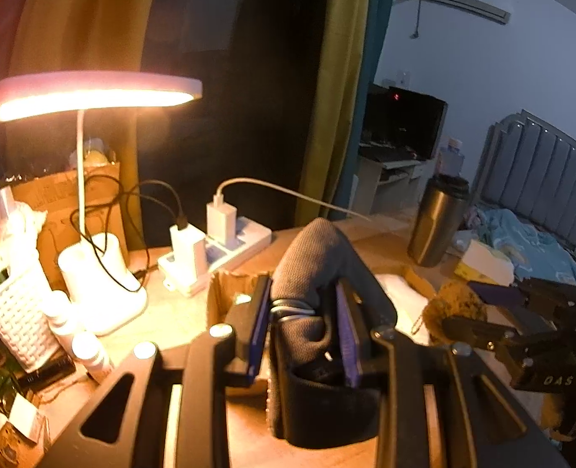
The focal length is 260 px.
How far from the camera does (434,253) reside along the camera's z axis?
42.0cm

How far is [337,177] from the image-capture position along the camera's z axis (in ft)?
3.337

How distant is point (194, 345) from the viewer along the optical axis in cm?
7.3

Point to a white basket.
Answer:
[14, 318]

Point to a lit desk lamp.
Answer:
(93, 96)

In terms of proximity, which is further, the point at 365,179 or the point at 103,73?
the point at 365,179

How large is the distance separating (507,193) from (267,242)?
6.823 ft

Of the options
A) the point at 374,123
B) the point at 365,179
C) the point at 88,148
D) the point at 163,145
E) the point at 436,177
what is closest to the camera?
the point at 88,148

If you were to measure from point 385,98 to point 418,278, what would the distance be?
1580mm

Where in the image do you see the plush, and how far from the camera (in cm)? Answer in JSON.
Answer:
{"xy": [456, 305], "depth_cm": 14.8}

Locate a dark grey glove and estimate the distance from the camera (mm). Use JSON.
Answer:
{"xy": [315, 259], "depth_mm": 117}

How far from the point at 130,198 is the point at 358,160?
41.60 inches

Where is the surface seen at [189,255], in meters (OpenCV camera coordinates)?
(-0.121, 0.027, 0.298)

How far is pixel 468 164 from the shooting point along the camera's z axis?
1624mm

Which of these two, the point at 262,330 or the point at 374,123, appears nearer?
the point at 262,330

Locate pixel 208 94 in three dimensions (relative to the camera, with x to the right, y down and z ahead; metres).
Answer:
(-0.241, -0.410, 0.656)

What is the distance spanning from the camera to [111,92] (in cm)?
10.9

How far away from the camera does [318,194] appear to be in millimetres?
994

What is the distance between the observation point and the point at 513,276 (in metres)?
0.335

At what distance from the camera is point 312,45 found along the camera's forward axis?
754mm

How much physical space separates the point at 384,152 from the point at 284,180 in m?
0.655

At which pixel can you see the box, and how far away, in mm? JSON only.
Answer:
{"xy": [219, 289], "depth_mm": 278}
